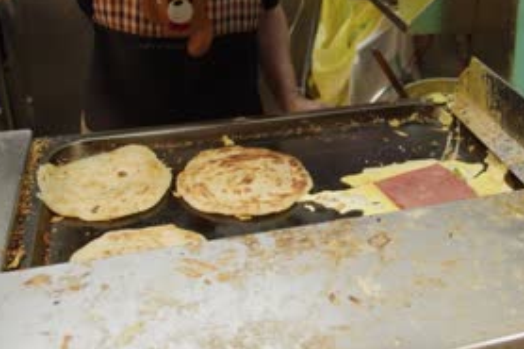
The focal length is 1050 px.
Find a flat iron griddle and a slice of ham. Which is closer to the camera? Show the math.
Flat iron griddle: pixel (294, 138), depth ~ 162.4 cm
Slice of ham: pixel (426, 187), depth ~ 147.3 cm
Depths: 147.3 < 162.4
Closer to the camera: slice of ham
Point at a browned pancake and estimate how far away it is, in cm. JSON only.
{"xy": [244, 182], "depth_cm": 150.3}
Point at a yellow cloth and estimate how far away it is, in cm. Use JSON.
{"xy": [340, 36], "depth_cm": 240.5}
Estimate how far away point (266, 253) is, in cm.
112.8
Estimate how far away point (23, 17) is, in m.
2.718
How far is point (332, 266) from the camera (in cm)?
111.7
